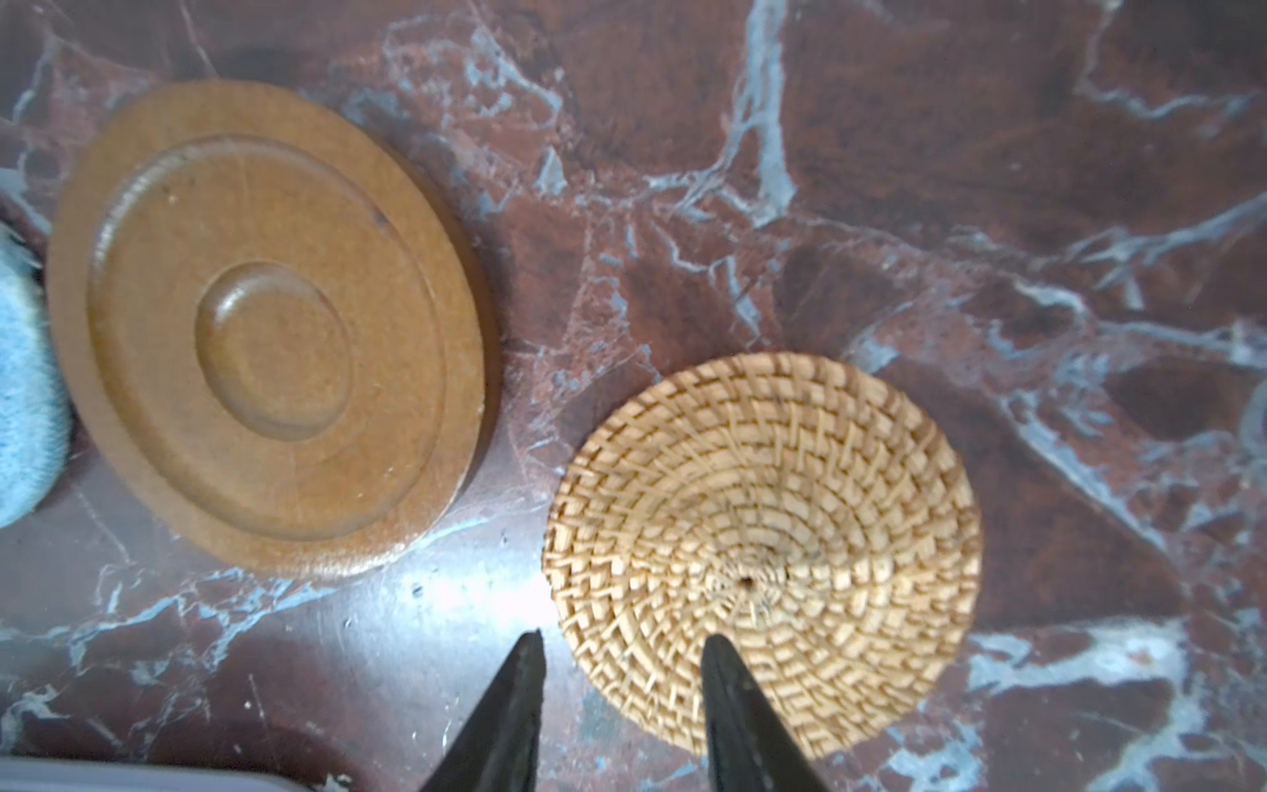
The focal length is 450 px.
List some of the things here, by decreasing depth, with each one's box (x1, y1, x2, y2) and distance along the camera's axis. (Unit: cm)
1. round brown wooden plate: [48, 81, 496, 577]; 11.0 cm
2. round woven rattan trivet: [543, 353, 982, 758]; 10.5 cm

